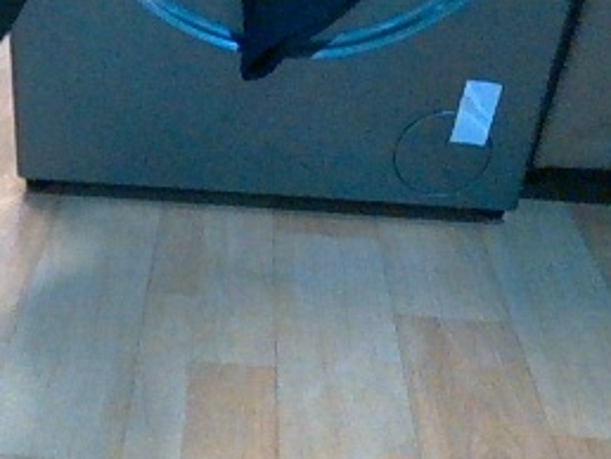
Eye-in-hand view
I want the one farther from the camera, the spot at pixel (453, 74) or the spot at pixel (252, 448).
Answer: spot at pixel (453, 74)
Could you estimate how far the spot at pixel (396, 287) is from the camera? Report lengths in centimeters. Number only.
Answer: 109.0
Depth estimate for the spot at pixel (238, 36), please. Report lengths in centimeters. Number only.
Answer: 104.5
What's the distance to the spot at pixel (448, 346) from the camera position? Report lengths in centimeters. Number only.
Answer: 101.7
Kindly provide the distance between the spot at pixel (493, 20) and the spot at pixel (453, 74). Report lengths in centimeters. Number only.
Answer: 7.3
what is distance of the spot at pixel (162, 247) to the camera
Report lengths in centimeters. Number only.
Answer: 109.9
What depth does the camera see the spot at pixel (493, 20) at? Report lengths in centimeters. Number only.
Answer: 104.9
